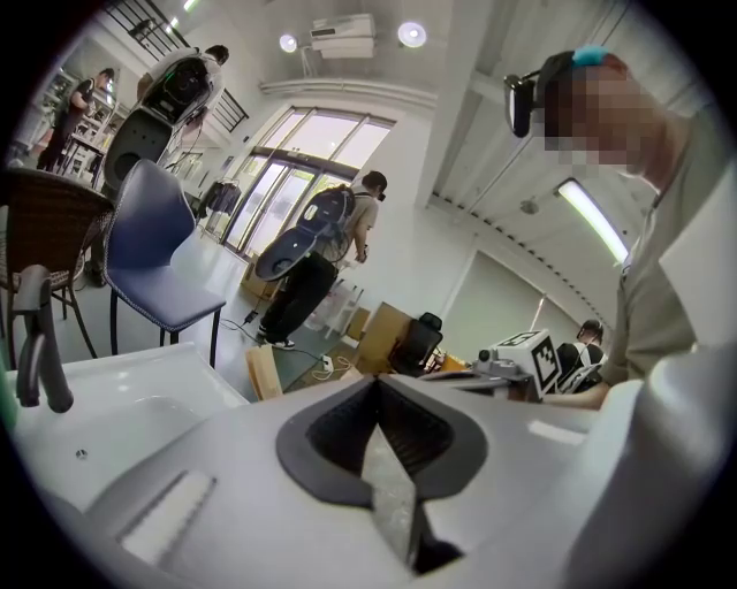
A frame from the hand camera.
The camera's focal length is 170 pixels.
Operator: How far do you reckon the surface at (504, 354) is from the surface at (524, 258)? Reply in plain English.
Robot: It's about 326 centimetres.
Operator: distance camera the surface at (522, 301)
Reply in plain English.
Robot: I'd say 253 centimetres.
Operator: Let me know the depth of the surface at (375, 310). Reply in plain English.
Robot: It's 263 centimetres away.
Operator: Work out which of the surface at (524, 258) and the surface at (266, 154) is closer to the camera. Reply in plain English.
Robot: The surface at (524, 258), I think.
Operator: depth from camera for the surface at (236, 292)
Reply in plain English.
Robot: Looks like 176 centimetres.
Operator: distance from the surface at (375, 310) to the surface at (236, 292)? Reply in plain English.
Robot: Close to 189 centimetres.
